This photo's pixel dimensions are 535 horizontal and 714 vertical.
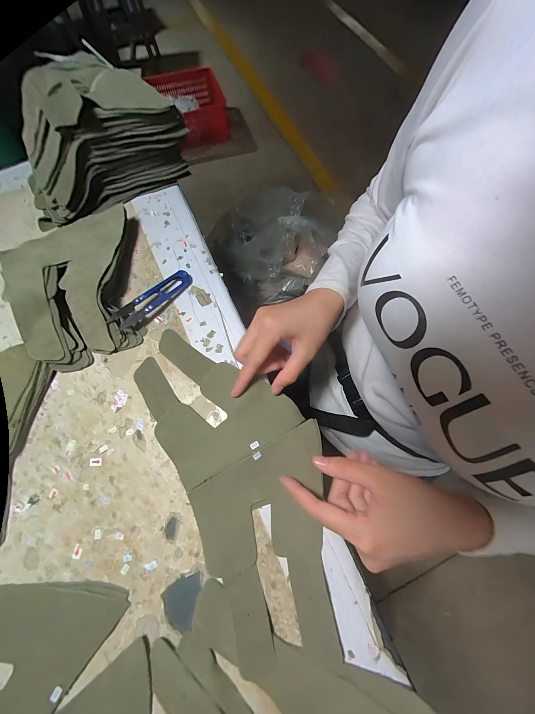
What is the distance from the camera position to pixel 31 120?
0.295 m

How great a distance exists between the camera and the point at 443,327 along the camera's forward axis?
17.3 cm

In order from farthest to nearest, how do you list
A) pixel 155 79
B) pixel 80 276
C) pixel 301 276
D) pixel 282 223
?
pixel 155 79
pixel 301 276
pixel 282 223
pixel 80 276

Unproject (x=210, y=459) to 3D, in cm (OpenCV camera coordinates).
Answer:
(-5.5, 9.9, 25.0)

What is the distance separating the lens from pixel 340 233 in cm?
35.1

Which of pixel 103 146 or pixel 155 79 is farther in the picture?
pixel 155 79

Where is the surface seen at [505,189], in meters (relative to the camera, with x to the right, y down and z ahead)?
(0.124, -0.088, 0.137)

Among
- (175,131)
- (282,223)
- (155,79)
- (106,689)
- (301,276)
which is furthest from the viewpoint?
(155,79)

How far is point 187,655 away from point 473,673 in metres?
1.479

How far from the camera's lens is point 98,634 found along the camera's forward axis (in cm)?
21.2

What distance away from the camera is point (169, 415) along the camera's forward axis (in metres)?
0.264

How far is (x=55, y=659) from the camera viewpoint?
0.206m

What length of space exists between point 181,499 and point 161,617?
87 millimetres

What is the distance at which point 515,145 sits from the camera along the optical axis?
132 millimetres

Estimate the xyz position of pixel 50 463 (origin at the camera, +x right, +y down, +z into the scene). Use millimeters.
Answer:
(-212, 104, 256)

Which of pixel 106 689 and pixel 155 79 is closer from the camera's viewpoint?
pixel 106 689

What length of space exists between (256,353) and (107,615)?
251 mm

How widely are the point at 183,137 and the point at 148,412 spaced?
33.3 cm

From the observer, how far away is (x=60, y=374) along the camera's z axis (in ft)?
0.931

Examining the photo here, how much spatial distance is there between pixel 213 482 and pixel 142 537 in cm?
7.8

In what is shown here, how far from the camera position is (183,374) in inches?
11.16

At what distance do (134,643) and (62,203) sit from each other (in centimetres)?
45.8

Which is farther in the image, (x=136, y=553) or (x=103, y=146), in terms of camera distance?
(x=103, y=146)
